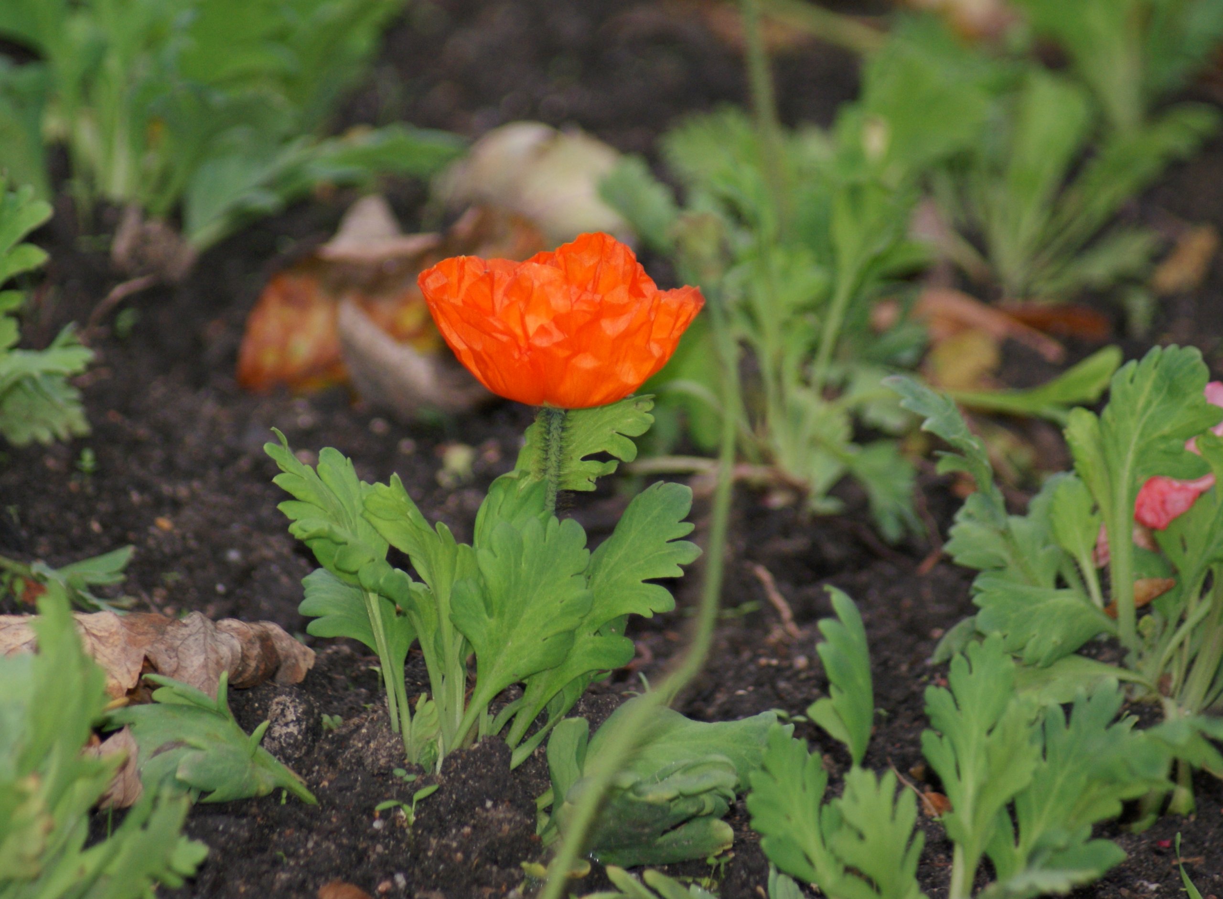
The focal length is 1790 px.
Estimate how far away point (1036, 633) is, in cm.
50.1
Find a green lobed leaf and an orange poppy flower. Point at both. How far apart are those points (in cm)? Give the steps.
Green lobed leaf: at (616, 596), depth ≈ 48.5 cm
Orange poppy flower: at (558, 322), depth ≈ 44.8 cm
Gap across the image ≈ 7.3 cm
Depth gap = 48.5 − 44.8 = 3.7 cm
Distance = √(gap across the image² + depth gap²) = √(7.3² + 3.7²) = 8.2 cm
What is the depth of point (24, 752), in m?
0.402
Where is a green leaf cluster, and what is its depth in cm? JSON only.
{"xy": [487, 581], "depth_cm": 46.8}
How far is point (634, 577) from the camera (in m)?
0.485
